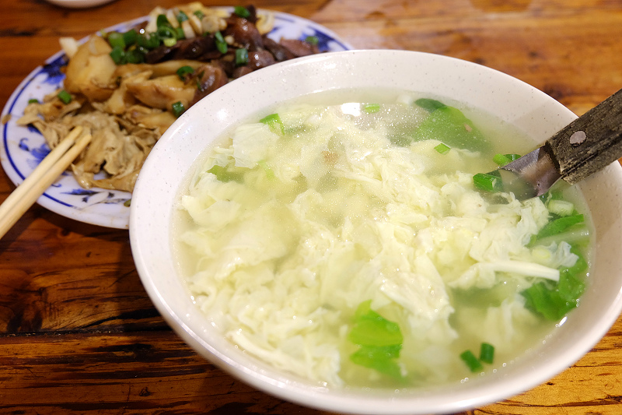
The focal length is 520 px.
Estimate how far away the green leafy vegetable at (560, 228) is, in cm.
21.0
